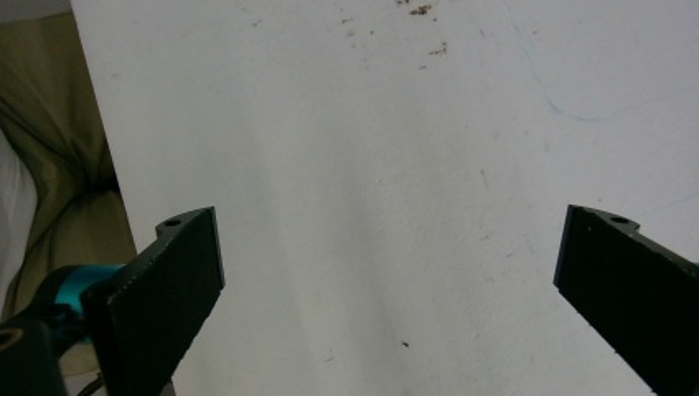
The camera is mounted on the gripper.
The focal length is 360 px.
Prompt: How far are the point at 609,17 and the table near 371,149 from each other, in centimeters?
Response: It's about 20.4 centimeters.

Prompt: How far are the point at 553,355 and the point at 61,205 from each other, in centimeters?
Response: It's about 45.6 centimeters.

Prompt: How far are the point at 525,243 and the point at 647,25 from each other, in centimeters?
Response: It's about 18.9 centimeters.

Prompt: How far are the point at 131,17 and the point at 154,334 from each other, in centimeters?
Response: It's about 27.2 centimeters.

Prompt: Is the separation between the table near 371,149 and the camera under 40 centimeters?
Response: yep

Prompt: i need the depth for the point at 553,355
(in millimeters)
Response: Depth: 234 millimeters.

